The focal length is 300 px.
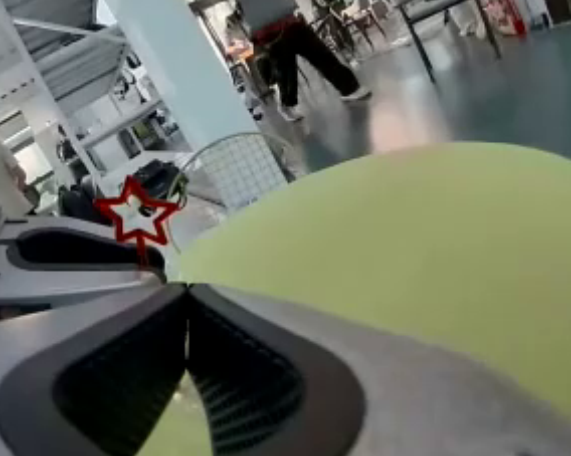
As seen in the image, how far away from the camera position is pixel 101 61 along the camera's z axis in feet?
4.628

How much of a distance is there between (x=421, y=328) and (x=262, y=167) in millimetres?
1100

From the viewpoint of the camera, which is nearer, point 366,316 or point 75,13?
point 366,316

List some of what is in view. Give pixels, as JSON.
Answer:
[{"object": "red-outlined star", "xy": [139, 213]}]

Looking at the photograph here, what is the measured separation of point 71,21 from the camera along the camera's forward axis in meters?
1.336

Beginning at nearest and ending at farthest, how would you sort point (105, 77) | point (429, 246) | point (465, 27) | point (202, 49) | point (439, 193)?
1. point (429, 246)
2. point (439, 193)
3. point (202, 49)
4. point (105, 77)
5. point (465, 27)

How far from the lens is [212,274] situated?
460 millimetres

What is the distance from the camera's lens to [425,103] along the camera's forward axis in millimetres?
1760

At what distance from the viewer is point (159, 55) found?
0.939 m

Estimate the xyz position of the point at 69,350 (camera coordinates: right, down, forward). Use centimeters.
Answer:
(-5.1, 3.5, 6.6)

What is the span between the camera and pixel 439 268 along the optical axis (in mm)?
307

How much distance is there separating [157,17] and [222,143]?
0.576m

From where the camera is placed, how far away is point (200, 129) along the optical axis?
3.636 ft

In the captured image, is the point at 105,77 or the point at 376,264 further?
the point at 105,77

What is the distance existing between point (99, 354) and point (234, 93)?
1222mm

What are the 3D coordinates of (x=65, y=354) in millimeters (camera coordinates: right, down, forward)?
(-52, 36, 65)

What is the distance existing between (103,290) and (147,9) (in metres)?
1.186

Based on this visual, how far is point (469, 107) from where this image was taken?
145.0 cm
